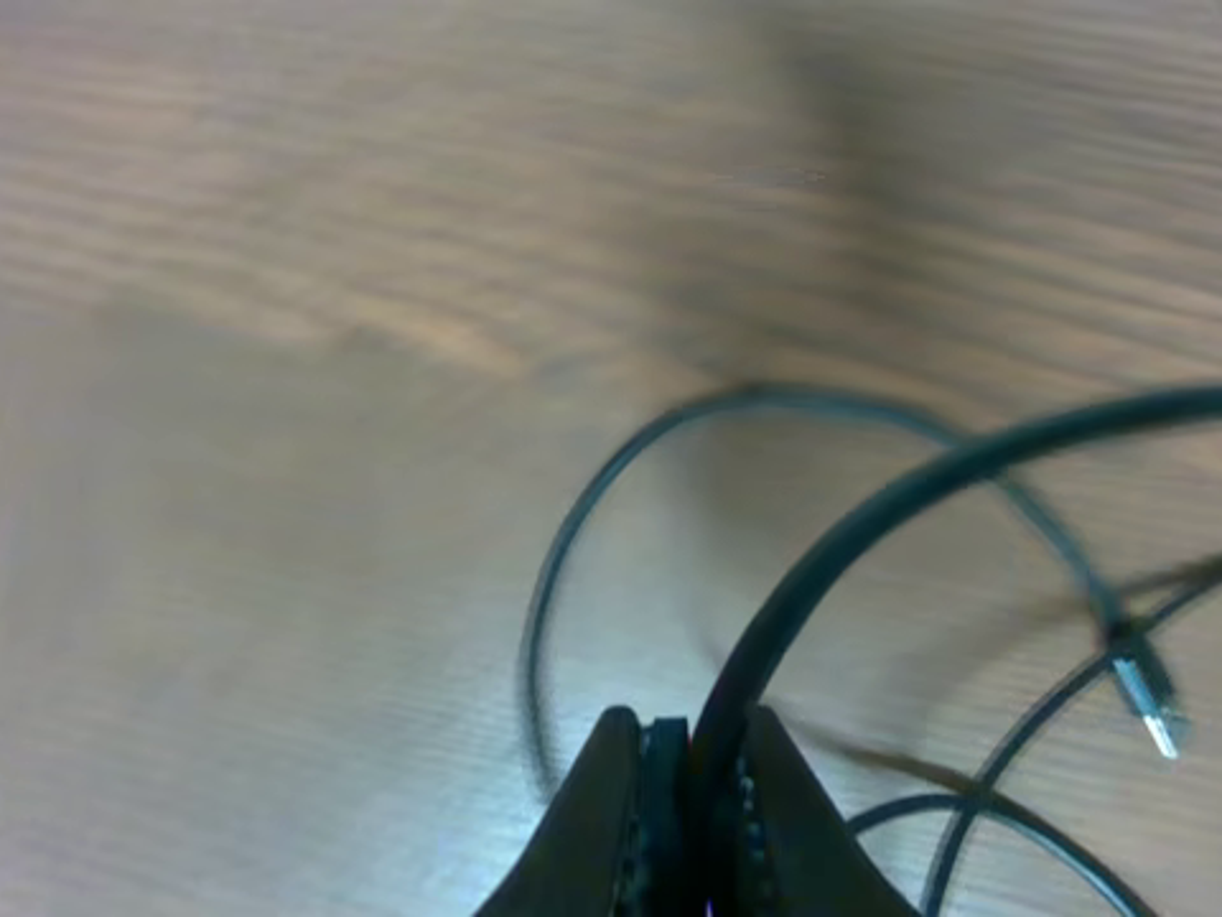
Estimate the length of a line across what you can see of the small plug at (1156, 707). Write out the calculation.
Real size ≈ 3.6 cm
Endpoints: (1119, 632), (1180, 753)
Size in pixels = √((1180 - 1119)² + (753 - 632)²) = 136 px
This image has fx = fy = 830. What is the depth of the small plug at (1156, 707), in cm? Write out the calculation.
Distance = focal length · real size / size in pixels = 830 · 3.6 / 136 = 22.0 cm
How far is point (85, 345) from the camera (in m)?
0.25
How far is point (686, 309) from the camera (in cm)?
24.5
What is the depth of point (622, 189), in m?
0.25
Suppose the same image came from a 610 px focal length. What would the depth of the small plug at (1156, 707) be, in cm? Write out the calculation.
Distance = focal length · real size / size in pixels = 610 · 3.6 / 136 = 16.1 cm
